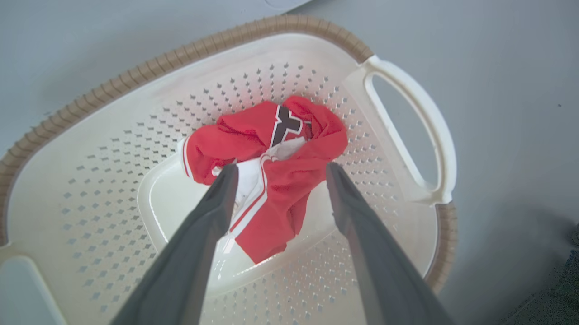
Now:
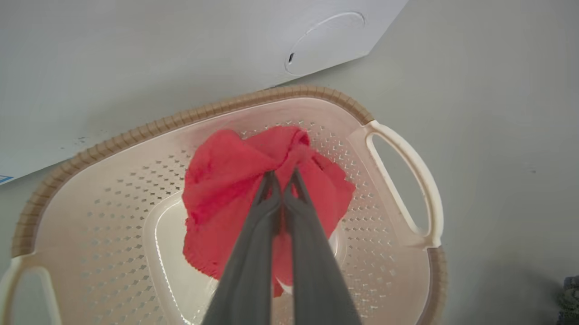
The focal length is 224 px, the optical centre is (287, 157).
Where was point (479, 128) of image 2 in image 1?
[503, 58]
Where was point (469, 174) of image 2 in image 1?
[487, 113]
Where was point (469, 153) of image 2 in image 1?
[489, 88]
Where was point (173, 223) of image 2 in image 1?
[164, 192]
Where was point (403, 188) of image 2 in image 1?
[412, 134]
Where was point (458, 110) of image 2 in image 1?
[480, 37]
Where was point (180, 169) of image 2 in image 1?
[159, 136]
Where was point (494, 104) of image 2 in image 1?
[522, 26]
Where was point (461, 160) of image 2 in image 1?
[480, 96]
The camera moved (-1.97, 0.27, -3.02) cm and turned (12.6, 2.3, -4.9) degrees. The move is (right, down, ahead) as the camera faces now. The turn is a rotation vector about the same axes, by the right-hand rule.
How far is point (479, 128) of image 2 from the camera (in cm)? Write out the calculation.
Match in image 1: (503, 58)
Lens distortion: too large to triangulate
Depth ≈ 39.3 cm
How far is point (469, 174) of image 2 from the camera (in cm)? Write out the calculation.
Match in image 1: (487, 113)
Lens distortion: too large to triangulate
Depth ≈ 37.2 cm
